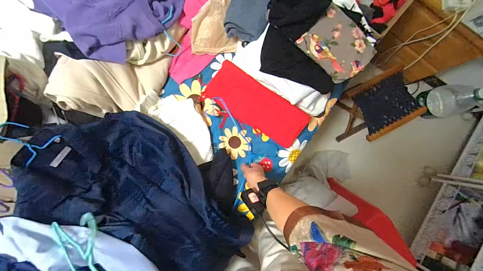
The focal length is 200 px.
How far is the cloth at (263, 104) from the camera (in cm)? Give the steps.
Edge pixels: (213, 77), (298, 135)
True span: about 33.7 cm
Span in the image = sqrt((298 - 213)^2 + (135 - 77)^2) = 103 px
Depth = focal length * true span / span in the image = 200 * 33.7 / 103 = 65.4 cm
